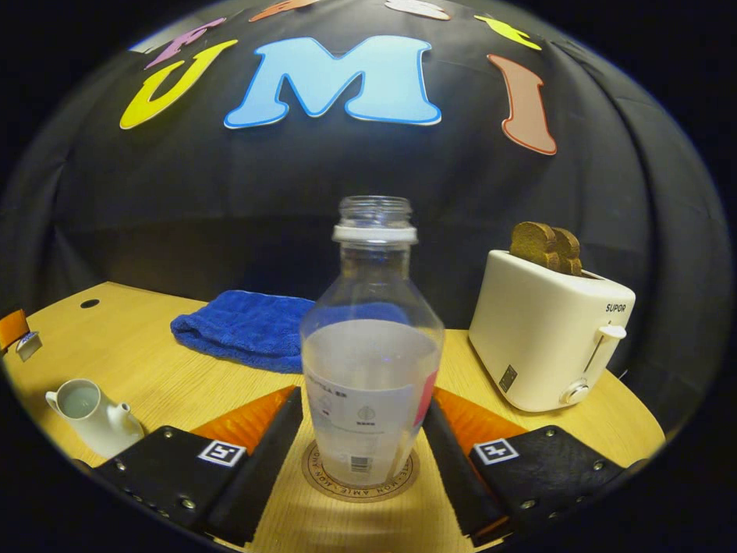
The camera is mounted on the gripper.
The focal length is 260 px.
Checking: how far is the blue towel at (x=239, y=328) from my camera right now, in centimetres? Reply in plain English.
In camera coordinates, the blue towel at (x=239, y=328) has a depth of 26.8 cm.
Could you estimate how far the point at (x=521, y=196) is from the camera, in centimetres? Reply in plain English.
Along the camera's viewing axis, the point at (x=521, y=196) is 34.1 cm out.
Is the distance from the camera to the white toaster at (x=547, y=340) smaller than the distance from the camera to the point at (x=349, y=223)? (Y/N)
N.
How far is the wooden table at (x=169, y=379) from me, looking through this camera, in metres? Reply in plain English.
Looking through the camera, the wooden table at (x=169, y=379) is about 0.186 m away.
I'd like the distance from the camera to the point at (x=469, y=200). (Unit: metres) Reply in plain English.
The estimated depth of the point at (x=469, y=200) from the camera is 0.343 m.
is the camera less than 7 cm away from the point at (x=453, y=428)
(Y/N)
N.
